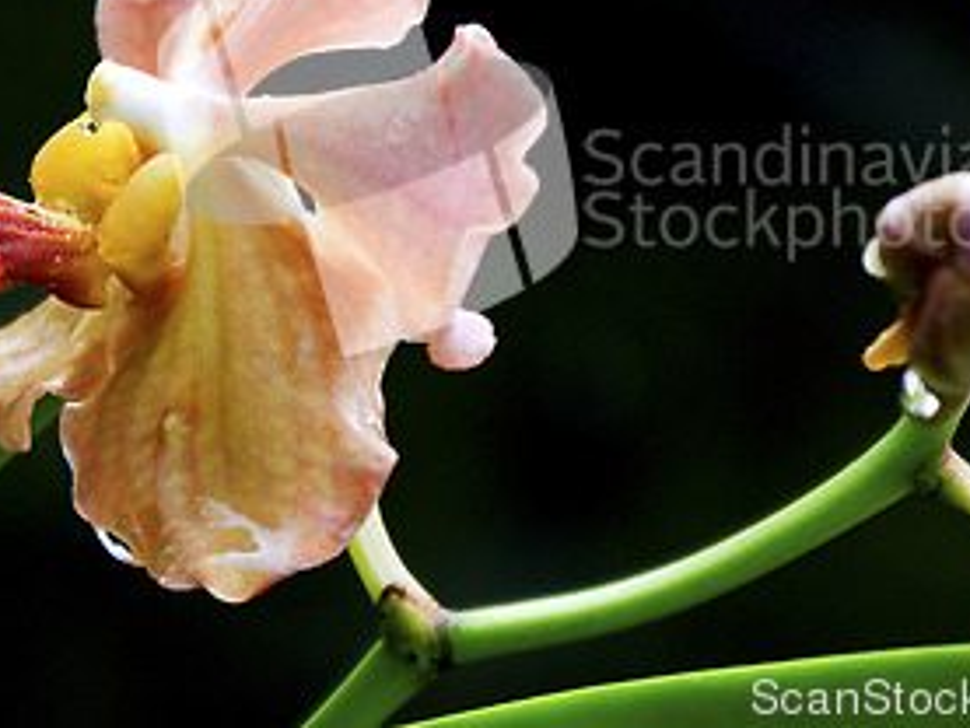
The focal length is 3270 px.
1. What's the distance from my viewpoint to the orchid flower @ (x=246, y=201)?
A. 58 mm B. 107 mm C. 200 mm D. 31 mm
C
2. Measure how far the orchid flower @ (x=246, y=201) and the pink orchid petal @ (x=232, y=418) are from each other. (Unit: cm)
1.3 cm
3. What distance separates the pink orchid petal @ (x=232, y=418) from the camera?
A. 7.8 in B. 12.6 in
A
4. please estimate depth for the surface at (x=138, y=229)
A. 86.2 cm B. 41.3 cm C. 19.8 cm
C
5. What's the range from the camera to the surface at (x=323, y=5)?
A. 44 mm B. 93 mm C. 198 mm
C
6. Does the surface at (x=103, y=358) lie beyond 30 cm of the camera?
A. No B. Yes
A
